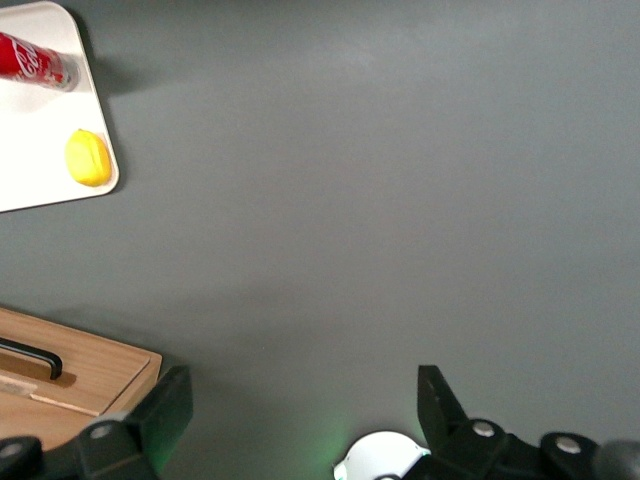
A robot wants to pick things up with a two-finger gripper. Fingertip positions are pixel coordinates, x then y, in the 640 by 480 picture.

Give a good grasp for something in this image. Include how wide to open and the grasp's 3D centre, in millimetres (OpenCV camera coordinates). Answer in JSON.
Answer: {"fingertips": [[62, 158], [121, 152]], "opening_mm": 90, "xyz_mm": [-347, -127, 571]}

